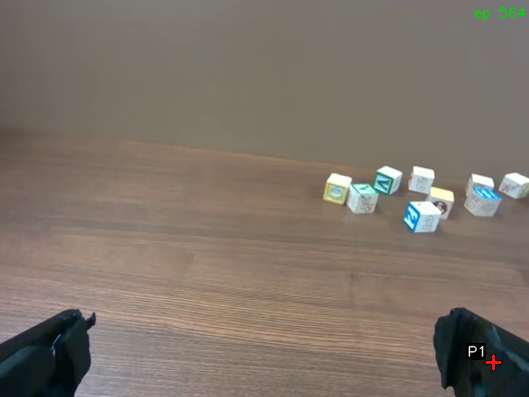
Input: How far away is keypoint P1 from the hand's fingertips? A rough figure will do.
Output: 0.05m.
